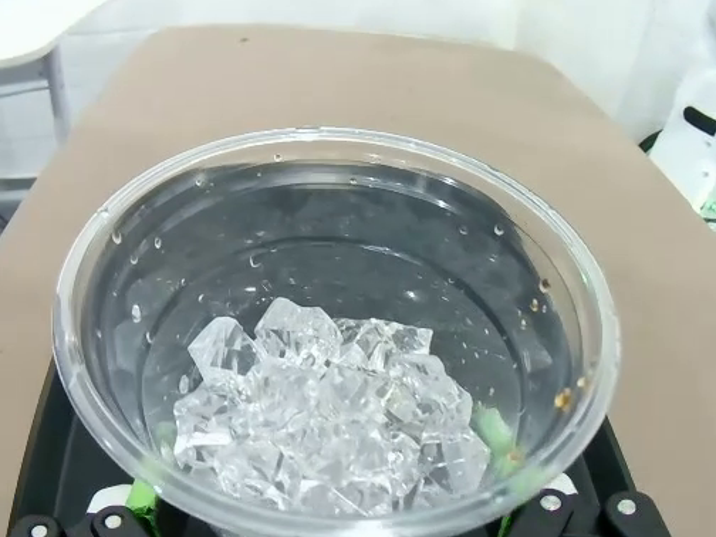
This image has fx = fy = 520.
point (676, 431) depth (m) = 0.24
point (199, 0) z-depth (m) = 1.25
camera-to-point (644, 478) distance (m) = 0.21
camera depth of point (405, 20) (m) = 1.35
farther target (point (586, 26), point (556, 125)) = point (586, 26)
point (595, 20) distance from lens (m) = 1.36
